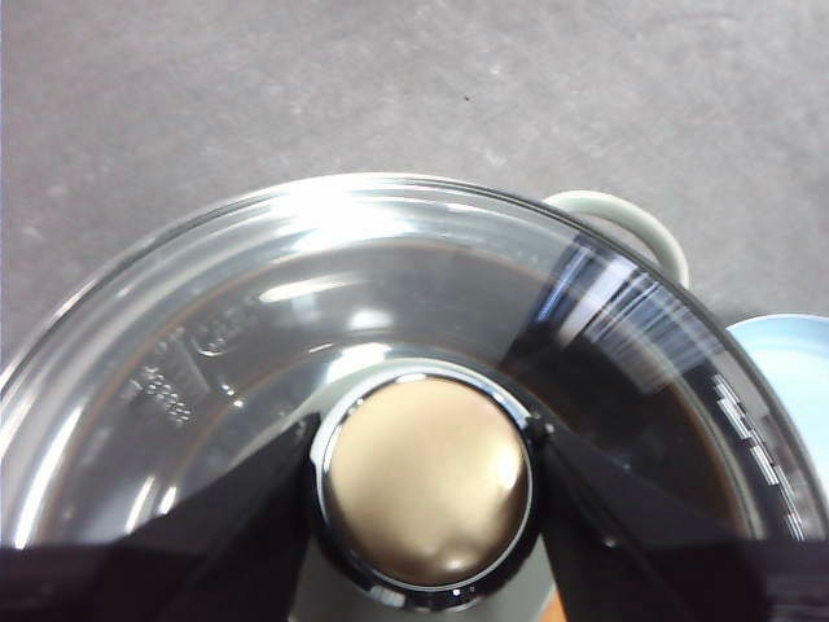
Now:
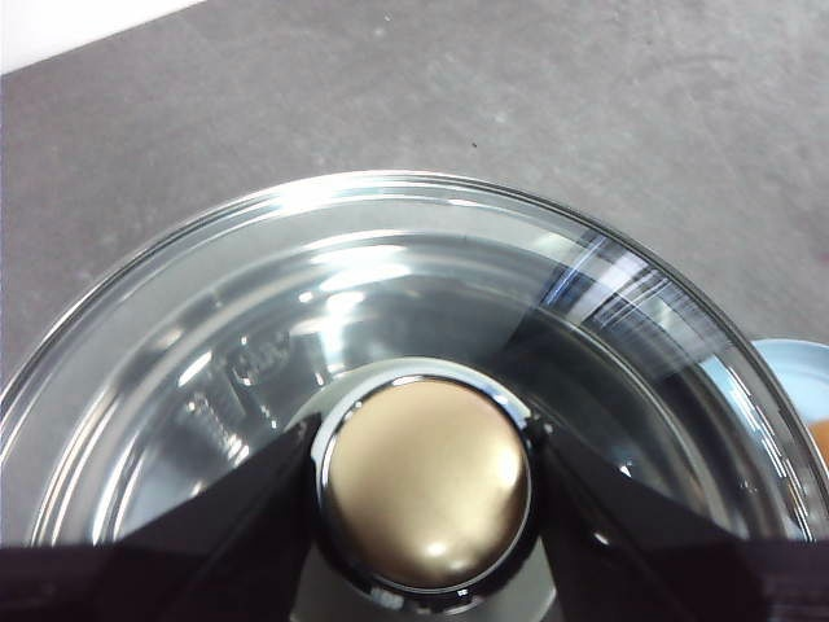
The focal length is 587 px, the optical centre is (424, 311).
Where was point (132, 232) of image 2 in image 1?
[84, 183]
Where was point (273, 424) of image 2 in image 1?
[235, 406]
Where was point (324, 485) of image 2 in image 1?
moved
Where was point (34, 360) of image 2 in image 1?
out of view
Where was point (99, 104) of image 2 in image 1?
[50, 41]
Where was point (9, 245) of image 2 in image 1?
out of view
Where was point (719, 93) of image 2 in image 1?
[726, 53]
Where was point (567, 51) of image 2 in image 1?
[567, 1]
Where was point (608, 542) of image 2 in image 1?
on the gripper
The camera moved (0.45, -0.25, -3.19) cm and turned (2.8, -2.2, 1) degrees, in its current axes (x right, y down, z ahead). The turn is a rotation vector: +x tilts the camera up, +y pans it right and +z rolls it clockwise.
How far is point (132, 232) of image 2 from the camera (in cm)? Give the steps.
In image 1: (84, 183)
Lens distortion: small
With the camera's turn undone = (84, 183) rotated by (-2.8, 2.2, -1) degrees = (114, 221)
Parallax in x = 114 - 132 = -18 px
Pixels from centre = 114 - 424 = -310 px
Depth = (focal length · move right - pixels from centre · move ahead) / parallax = (587 · 0.45 - (-310) · (-3.19)) / (-18) = (264.15 - 988.9) / (-18) = -724.75 / (-18) = 40.3 cm
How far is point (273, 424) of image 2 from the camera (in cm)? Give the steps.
In image 1: (235, 406)
Lens distortion: small
With the camera's turn undone = (235, 406) rotated by (-2.8, 2.2, -1) degrees = (260, 438)
Parallax in y = 438 - 424 = 14 px
Pixels from centre = 438 - 311 = 127 px
Depth = (focal length · move down - pixels from centre · move ahead) / parallax = (587 · (-0.25) - 127 · (-3.19)) / 14 = (-146.75 - (-405.13)) / 14 = 258.38 / 14 = 18.5 cm
